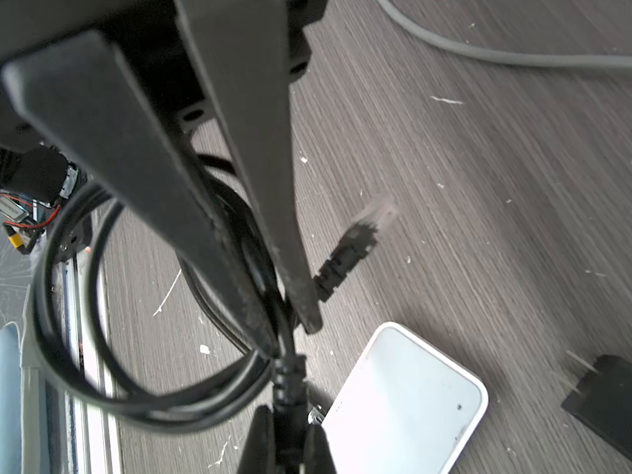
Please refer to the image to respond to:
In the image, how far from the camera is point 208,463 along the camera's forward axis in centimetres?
25.8

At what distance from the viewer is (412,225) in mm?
238

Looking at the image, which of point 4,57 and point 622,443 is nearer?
point 4,57

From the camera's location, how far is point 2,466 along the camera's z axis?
29.1cm

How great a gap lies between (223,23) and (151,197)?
0.034 metres

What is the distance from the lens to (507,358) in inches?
7.77

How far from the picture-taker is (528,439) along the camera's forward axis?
0.184 meters

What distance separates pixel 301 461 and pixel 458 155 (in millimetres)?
216

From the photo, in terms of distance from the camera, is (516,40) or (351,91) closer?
(516,40)

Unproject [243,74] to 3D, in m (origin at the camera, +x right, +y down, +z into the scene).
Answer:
(-0.015, -0.030, 0.066)

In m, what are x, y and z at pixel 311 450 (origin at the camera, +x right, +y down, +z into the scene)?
(-0.001, 0.048, 0.077)

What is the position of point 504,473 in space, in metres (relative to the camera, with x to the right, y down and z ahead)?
(0.106, 0.125, 0.185)

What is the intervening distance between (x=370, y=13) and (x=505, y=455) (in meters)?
0.321

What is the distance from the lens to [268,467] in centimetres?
6.7

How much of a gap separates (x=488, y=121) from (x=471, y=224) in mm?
69

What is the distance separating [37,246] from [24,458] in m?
0.238

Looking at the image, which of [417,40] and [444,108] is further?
[417,40]

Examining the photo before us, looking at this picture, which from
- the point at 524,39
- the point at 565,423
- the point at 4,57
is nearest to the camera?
the point at 4,57

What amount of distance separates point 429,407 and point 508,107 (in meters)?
0.189

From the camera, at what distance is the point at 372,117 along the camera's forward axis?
0.889 ft

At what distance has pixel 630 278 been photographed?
185mm

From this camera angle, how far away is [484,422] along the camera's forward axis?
0.637 feet

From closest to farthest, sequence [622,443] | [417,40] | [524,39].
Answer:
[622,443] < [524,39] < [417,40]
